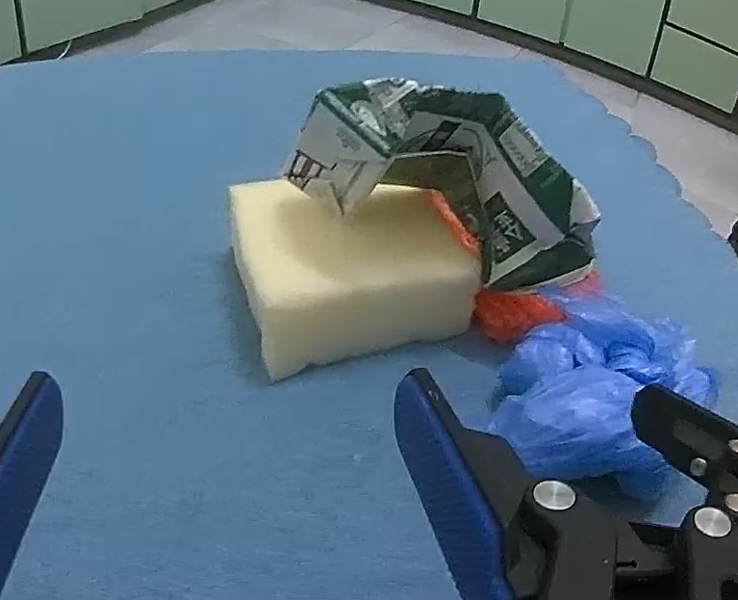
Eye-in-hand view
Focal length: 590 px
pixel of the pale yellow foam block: (349, 276)
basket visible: No
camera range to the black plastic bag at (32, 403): No black plastic bag visible
